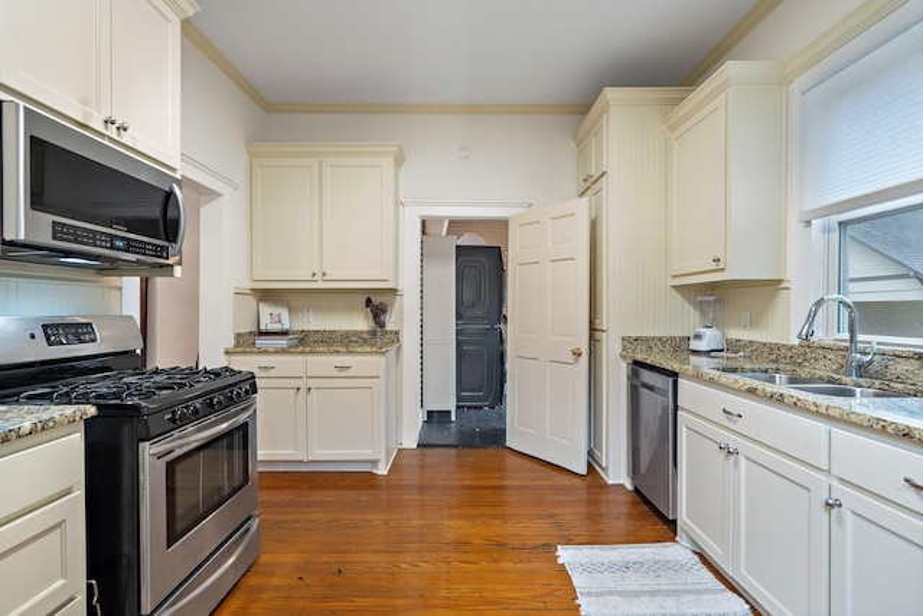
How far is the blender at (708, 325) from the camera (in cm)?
272.1
